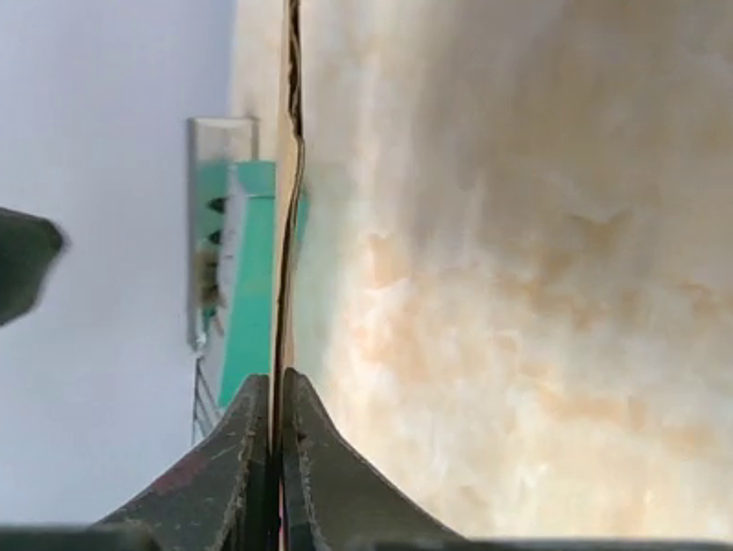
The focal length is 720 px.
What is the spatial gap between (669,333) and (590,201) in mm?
50

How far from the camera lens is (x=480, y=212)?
28.9 cm

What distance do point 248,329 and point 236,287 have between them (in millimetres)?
40

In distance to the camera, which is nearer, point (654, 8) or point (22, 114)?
point (654, 8)

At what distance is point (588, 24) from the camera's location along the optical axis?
0.23 m

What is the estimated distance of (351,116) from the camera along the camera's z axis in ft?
1.30

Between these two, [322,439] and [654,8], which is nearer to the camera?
[322,439]

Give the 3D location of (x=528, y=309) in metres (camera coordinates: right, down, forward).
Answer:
(0.057, 0.012, 0.265)

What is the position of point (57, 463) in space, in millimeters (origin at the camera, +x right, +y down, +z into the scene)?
(-337, 206, 752)

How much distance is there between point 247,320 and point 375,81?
0.20 meters

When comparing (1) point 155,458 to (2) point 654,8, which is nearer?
(2) point 654,8

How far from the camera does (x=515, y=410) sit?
273 millimetres

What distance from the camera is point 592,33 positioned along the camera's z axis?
0.761 feet

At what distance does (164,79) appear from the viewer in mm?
647

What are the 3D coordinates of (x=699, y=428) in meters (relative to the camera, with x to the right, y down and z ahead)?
(0.089, 0.041, 0.200)

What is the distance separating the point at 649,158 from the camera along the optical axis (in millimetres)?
213

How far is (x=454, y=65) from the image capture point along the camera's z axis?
30.2 cm

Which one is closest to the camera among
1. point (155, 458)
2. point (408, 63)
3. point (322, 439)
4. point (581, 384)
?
point (322, 439)

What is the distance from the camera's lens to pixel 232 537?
0.231 feet

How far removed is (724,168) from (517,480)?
0.14 metres

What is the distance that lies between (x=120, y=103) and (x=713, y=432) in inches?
22.75

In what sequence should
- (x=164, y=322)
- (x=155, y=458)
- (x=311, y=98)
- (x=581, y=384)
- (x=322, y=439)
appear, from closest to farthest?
(x=322, y=439) < (x=581, y=384) < (x=311, y=98) < (x=164, y=322) < (x=155, y=458)

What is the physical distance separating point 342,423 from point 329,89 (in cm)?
19.5
